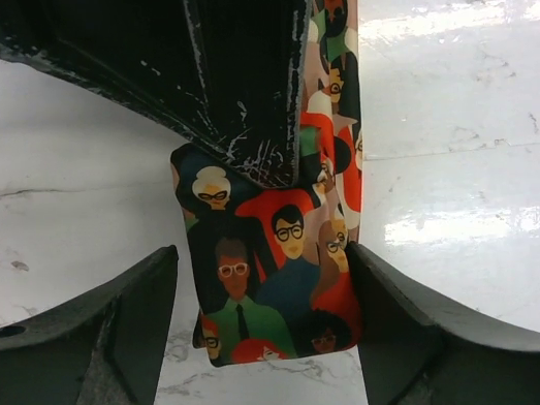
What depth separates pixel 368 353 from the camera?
12.0cm

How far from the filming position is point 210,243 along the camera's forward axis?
4.84 inches

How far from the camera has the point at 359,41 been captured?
140mm

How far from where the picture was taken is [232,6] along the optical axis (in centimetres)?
8.4

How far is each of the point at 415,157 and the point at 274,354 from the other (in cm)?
8.4

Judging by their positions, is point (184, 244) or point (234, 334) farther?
point (184, 244)

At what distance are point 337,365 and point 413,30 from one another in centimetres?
12.9

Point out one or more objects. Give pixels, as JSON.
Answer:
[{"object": "speckled tie", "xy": [270, 285]}]

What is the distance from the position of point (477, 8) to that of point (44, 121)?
161 millimetres

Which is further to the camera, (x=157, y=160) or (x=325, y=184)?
(x=157, y=160)

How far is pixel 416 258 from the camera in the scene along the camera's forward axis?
0.153m

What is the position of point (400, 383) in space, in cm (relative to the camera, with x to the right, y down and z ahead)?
(3.0, 4.1, 9.2)

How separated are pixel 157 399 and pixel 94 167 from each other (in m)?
0.102

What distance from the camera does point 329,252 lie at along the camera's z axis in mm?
120

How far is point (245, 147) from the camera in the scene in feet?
0.390

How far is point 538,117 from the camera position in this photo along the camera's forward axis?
0.459ft

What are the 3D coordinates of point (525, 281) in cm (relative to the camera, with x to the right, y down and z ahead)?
(9.5, 2.9, 15.1)

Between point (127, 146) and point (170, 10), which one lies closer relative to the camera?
point (170, 10)
